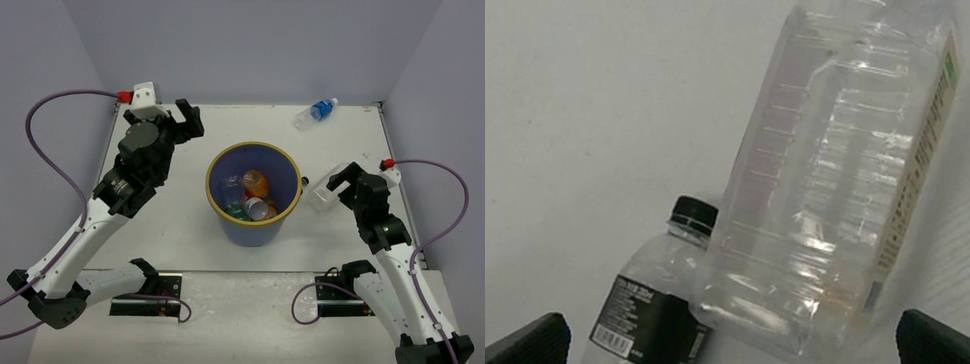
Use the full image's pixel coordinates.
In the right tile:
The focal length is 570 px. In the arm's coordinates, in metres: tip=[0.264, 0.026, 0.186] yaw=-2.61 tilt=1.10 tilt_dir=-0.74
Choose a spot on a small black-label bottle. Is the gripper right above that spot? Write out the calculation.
Small black-label bottle: pixel (644, 331)
Going straight down, the gripper lands at: (864, 318)
Error right in the picture ~ -0.126 m
Error up in the picture ~ -0.006 m
Picture right, in the arm's axes = (cos(yaw), sin(yaw)) = (cos(-2.61), sin(-2.61)) = (-0.862, -0.507)
Picture up, in the arm's axes = (-sin(yaw), cos(yaw)) = (0.507, -0.862)
Move = error right * picture right + error up * picture up = -0.126 * (-0.862, -0.507) + (-0.006) * (0.507, -0.862) = (0.106, 0.069) m
New position = tip + move = (0.264, 0.026) + (0.106, 0.069) = (0.370, 0.095) m
Distance to move = sqrt(0.106**2 + 0.069**2) = 0.126 m
Lined up (within 0.02 m)? 0.126 >= 0.02, so no
